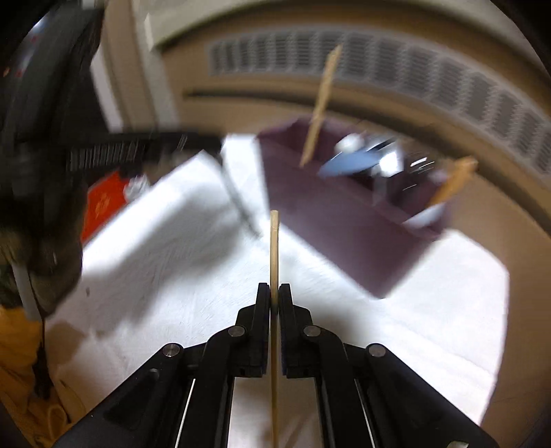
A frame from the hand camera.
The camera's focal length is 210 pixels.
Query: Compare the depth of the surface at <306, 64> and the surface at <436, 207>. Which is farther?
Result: The surface at <306, 64>.
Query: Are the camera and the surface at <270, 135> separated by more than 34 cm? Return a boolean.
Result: False
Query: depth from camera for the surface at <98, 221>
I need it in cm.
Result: ~107.7 cm.
